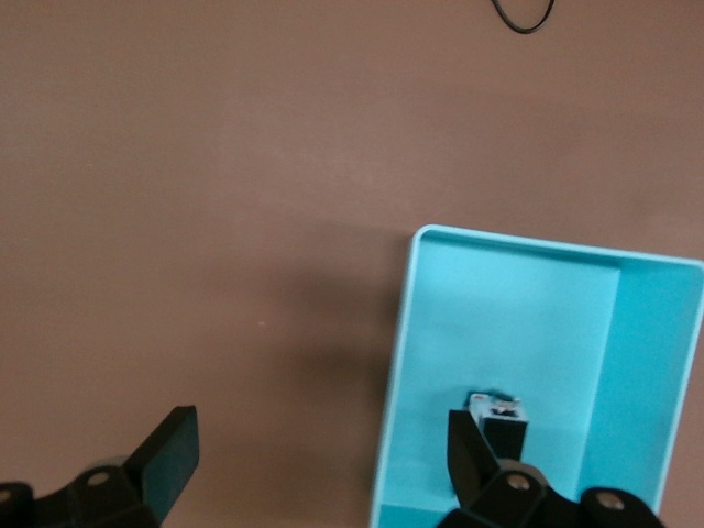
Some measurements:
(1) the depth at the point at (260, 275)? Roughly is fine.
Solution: 0.44 m or so.
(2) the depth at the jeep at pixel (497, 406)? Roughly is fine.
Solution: 0.42 m or so.
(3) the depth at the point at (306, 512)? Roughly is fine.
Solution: 0.47 m or so.
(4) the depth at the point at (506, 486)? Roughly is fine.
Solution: 0.10 m or so.
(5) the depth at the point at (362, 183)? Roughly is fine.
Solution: 0.44 m or so.
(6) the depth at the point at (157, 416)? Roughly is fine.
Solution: 0.46 m or so.
